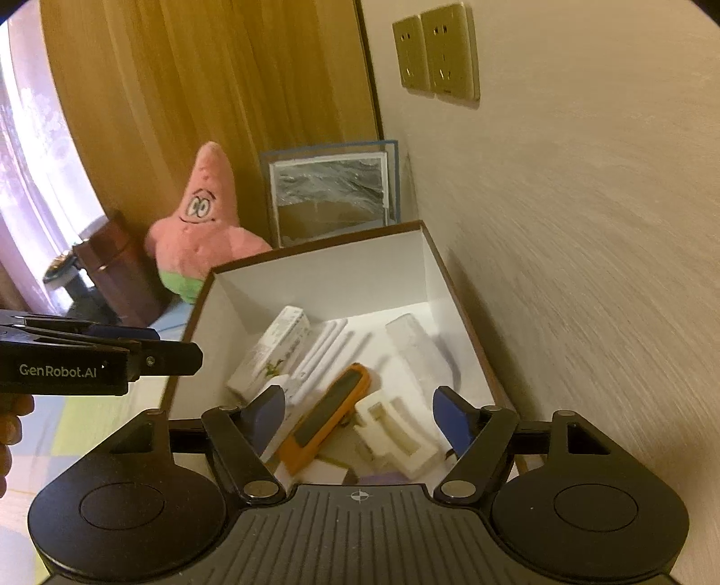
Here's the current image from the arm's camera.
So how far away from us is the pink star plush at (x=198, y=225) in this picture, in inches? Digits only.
17
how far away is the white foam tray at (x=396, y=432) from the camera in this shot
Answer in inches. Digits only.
11
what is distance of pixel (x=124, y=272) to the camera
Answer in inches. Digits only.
18
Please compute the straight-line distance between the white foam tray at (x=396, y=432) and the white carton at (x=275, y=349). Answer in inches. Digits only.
6
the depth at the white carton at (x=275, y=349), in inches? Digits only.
14
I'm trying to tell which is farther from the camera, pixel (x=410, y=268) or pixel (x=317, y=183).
pixel (x=317, y=183)
